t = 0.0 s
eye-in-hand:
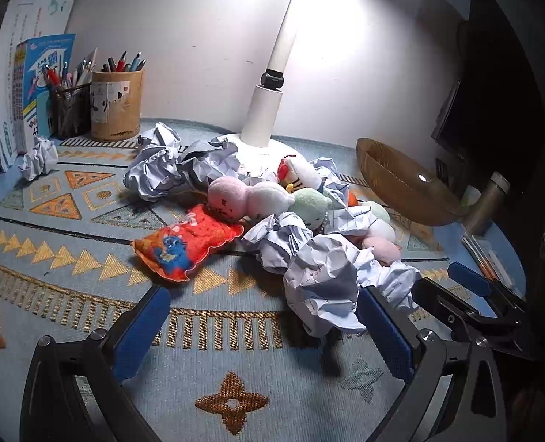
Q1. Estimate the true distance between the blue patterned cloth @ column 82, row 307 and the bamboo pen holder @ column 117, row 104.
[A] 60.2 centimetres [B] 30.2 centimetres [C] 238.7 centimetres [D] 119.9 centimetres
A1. B

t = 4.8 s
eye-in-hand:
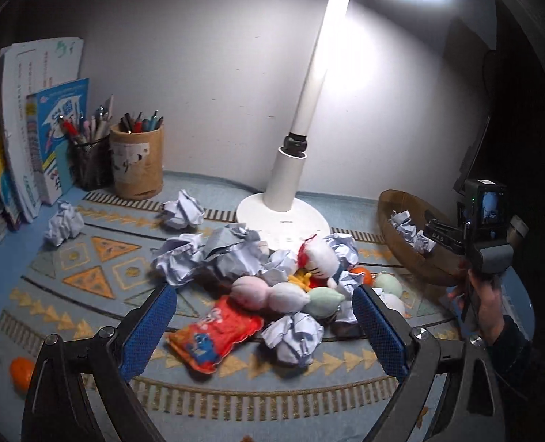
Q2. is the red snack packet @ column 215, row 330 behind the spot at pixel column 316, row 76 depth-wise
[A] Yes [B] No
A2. B

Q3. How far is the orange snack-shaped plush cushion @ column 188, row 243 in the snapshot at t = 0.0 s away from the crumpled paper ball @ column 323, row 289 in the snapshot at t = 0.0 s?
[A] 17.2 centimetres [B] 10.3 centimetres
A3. B

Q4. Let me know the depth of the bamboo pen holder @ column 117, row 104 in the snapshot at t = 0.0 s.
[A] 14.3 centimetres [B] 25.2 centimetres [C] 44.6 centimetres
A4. B

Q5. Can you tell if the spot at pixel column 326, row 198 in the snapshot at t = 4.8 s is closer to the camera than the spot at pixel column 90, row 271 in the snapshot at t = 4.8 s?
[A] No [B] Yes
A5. A

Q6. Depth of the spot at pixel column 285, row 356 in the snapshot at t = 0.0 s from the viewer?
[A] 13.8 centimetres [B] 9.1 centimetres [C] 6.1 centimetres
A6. A

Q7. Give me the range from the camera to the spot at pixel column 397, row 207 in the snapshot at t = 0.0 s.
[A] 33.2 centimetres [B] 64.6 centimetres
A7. A

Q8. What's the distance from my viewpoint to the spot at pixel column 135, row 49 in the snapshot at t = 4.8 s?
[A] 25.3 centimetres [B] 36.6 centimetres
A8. A

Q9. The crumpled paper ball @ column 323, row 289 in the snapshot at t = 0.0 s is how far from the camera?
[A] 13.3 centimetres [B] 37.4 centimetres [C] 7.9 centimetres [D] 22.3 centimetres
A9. A

